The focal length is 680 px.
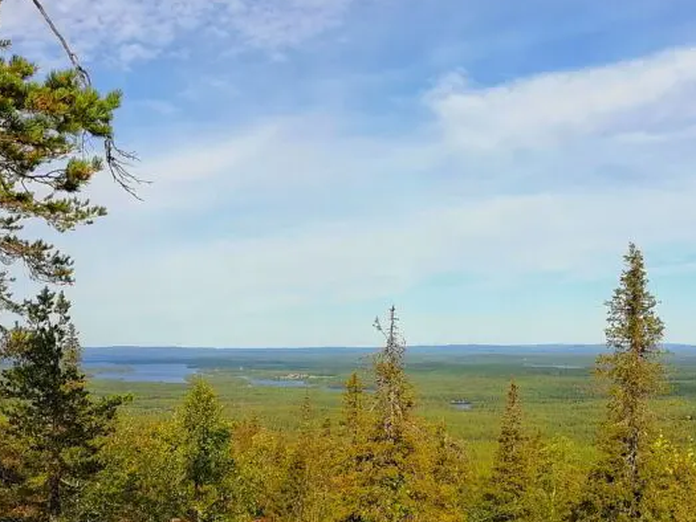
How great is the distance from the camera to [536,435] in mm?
45708

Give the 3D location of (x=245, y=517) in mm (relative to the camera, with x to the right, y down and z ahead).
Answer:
(-5233, 13274, 33871)

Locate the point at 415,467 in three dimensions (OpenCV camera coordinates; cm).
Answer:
(292, 890, 2824)

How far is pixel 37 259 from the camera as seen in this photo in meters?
8.11

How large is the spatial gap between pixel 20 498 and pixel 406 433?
14743 mm

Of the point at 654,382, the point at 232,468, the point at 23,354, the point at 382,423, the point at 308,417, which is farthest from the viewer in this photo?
the point at 308,417

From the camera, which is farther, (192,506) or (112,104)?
(192,506)

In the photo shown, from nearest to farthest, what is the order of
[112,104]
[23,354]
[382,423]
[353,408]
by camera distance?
[112,104]
[23,354]
[382,423]
[353,408]

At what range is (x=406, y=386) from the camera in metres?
28.4

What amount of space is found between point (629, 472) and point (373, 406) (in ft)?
34.7

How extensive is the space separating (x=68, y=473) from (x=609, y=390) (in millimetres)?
19349

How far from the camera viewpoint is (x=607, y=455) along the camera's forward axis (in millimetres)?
25655

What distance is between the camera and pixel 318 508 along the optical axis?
158ft

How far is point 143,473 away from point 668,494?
2437cm

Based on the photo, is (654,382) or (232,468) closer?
(654,382)

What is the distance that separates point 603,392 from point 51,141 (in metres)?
23.5

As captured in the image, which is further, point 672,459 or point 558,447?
point 558,447

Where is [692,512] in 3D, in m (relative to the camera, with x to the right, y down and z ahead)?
(14.15, 10.31, 26.32)

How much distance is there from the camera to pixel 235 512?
113 ft

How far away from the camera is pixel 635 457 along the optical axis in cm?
2481

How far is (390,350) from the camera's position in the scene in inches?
1095

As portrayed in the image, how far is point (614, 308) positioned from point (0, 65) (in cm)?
2337

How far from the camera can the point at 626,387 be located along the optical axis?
24.9 m
